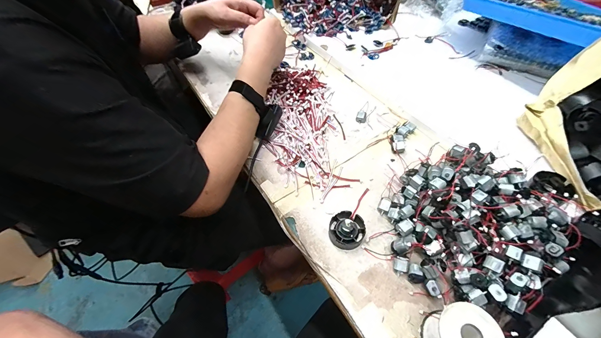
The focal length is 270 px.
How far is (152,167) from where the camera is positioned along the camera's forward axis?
35.7 centimetres

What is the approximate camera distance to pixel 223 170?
0.425 meters

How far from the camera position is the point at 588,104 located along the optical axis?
0.391 meters

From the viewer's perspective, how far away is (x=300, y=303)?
100.6 centimetres

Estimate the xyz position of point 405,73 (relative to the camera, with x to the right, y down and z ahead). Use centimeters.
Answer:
(24.6, -22.4, 63.2)

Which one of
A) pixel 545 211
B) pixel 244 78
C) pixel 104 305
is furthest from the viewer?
pixel 104 305

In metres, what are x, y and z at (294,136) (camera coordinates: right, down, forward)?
(-0.011, -0.064, 0.532)

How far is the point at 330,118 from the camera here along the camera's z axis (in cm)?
56.3

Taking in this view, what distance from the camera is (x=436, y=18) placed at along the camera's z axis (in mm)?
739

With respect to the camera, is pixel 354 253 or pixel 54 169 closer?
pixel 54 169

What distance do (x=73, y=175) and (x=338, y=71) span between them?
1.825 feet

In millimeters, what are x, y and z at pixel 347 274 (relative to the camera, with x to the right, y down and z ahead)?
(67, 150, 384)

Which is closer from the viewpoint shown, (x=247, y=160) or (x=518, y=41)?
(x=247, y=160)

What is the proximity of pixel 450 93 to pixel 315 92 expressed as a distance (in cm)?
30.1

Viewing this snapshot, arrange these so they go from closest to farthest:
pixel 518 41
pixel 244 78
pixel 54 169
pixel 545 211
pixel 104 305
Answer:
pixel 54 169, pixel 545 211, pixel 244 78, pixel 518 41, pixel 104 305

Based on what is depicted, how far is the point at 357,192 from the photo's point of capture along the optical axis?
0.462m

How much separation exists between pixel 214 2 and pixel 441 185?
56.6cm

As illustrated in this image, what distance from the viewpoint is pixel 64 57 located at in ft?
0.875

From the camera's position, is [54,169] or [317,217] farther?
[317,217]

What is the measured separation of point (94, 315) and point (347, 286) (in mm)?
1142

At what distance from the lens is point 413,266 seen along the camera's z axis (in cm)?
37.3

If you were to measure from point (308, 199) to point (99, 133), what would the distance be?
30.0cm

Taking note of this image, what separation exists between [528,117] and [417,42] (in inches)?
12.98
